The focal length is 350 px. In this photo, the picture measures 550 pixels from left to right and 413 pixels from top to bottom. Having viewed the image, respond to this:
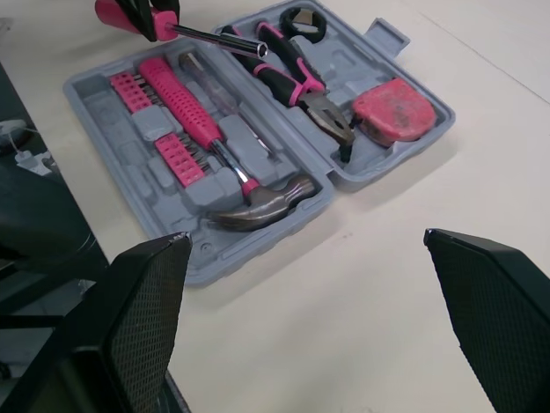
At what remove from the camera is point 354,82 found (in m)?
0.296

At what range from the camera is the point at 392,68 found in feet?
1.006

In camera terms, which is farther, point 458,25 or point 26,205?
point 458,25

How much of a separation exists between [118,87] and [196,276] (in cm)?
17.3

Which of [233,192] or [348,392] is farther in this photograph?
[233,192]

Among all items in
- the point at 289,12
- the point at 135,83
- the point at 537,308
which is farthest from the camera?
the point at 289,12

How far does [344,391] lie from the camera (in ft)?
0.623

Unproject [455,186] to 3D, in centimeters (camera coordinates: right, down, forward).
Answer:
(13.9, -1.5, 26.6)

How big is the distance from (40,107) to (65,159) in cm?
6.3

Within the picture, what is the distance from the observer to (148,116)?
0.261 m

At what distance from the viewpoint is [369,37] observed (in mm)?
322

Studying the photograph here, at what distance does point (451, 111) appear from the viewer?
0.278m

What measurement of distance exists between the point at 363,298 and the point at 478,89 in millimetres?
246

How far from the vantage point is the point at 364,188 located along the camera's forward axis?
25.9cm

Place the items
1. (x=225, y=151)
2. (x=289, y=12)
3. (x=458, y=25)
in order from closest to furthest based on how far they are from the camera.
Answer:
(x=225, y=151) → (x=289, y=12) → (x=458, y=25)

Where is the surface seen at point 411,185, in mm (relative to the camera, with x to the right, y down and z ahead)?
(104, -16, 264)

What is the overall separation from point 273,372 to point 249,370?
0.013 m

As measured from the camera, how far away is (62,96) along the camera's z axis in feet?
0.948

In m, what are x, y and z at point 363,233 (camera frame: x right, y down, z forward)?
(0.061, 0.019, 0.241)

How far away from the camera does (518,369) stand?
64mm

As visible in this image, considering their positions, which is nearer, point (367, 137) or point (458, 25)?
point (367, 137)

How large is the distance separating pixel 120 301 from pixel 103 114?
253mm

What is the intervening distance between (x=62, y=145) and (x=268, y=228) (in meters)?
0.175
